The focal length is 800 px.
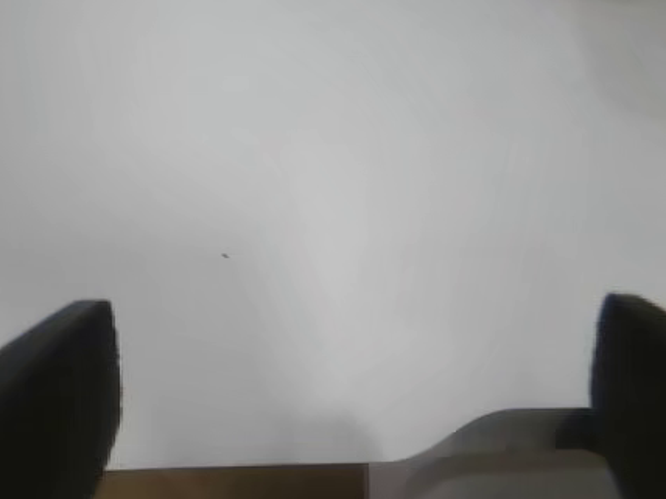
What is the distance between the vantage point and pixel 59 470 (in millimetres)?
106

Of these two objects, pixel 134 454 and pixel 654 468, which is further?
pixel 134 454

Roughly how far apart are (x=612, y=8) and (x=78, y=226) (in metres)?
0.259

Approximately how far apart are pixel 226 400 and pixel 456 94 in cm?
17.3

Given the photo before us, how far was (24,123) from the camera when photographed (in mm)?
354

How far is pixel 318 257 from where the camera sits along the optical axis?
1.194 feet

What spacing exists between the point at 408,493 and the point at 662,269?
0.514 ft

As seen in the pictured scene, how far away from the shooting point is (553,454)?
14.88 inches

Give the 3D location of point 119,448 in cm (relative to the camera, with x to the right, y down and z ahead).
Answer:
(-9.6, 8.9, 37.5)

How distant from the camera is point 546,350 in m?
0.373

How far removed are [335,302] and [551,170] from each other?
11.6 cm

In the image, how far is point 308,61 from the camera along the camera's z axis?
35.4 cm

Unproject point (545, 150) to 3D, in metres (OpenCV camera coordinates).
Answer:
(0.097, -0.046, 0.362)

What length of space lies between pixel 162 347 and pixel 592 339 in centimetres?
19.6

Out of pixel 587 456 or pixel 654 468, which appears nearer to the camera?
pixel 654 468

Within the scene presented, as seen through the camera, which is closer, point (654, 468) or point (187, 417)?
point (654, 468)

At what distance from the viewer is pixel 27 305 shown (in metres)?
0.364

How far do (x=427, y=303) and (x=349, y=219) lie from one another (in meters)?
0.053

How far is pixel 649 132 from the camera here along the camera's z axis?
362 millimetres

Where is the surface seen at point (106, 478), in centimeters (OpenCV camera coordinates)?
(-10.2, 10.3, 37.9)

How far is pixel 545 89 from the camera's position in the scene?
35.8cm
